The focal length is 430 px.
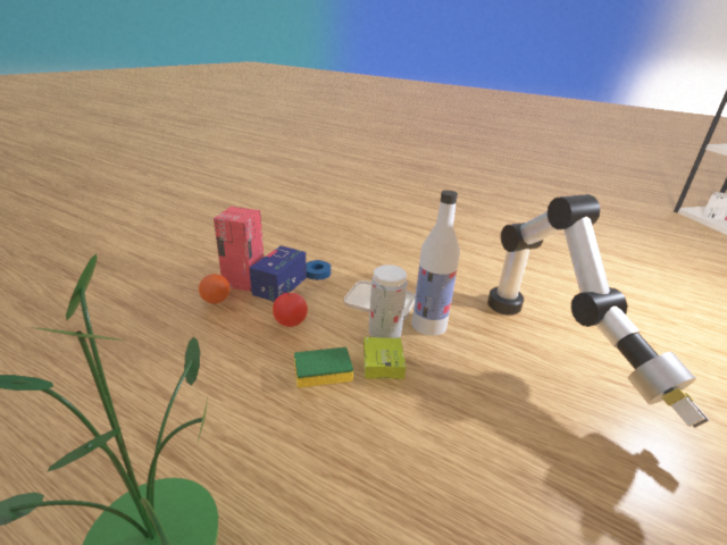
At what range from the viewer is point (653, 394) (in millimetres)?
645

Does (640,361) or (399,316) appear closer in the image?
(640,361)

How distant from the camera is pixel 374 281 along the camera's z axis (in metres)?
0.841

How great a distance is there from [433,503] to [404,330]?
38.3 centimetres

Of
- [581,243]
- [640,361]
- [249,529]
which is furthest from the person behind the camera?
[581,243]

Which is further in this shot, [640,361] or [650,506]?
[640,361]

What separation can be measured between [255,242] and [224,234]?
71 mm

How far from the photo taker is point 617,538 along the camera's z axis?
1.848 feet

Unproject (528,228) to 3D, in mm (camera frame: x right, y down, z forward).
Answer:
(334, -88, 878)

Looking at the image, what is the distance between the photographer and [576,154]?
7.731ft

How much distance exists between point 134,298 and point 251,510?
608mm

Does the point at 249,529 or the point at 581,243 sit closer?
the point at 249,529

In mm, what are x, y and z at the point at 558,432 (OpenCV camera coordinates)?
(318, 261, 710)

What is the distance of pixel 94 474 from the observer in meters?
0.606

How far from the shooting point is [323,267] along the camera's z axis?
1.118 meters

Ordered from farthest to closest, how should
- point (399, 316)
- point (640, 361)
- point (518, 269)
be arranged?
point (518, 269), point (399, 316), point (640, 361)

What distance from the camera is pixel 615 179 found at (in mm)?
1980

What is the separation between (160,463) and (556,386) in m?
0.673

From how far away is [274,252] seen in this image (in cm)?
104.3

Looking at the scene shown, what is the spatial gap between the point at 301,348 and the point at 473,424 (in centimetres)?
35.0

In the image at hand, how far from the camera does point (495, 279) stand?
1.133 meters

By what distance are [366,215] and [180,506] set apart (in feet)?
3.692

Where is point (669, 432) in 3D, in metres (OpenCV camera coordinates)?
(0.508, 0.265, 0.721)
